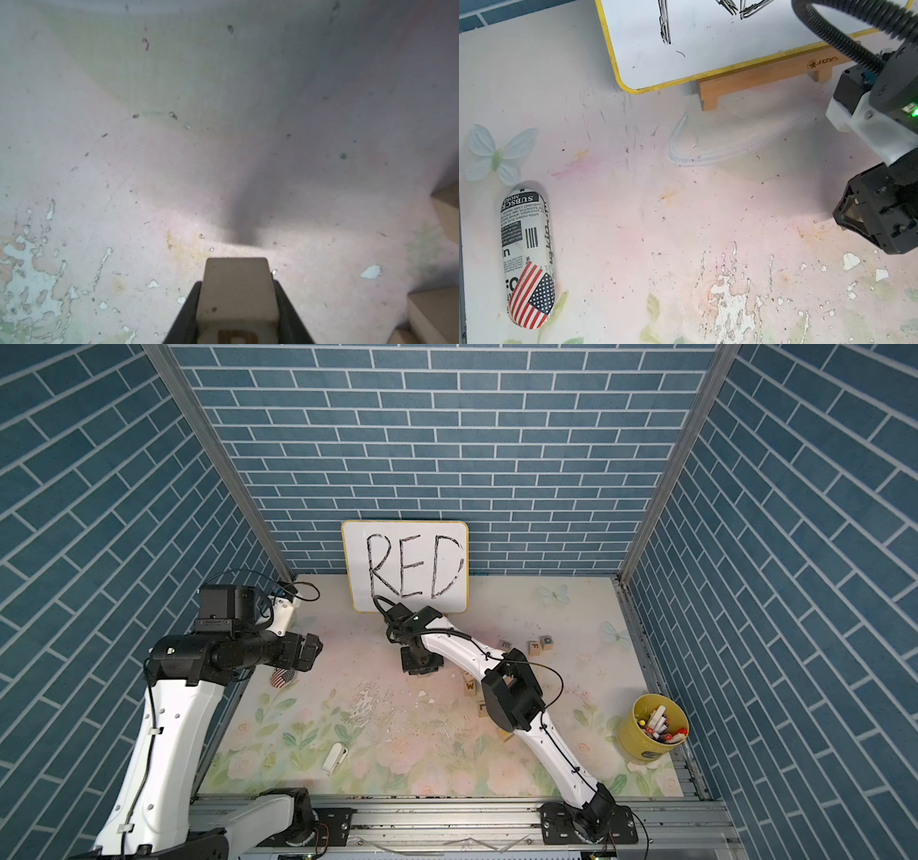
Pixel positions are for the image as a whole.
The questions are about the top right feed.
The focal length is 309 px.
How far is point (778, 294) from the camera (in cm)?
36.4
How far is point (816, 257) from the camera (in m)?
0.369
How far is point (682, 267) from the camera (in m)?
0.382
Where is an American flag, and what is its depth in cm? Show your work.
Pixel: (527, 254)
Endpoints: (502, 261), (553, 256)
Size in the image = sqrt((553 - 502)^2 + (261 - 256)^2) = 51 px
Real size: about 6.3 cm
Depth = focal length * real size / size in the image = 309 * 6.3 / 51 = 38.2 cm
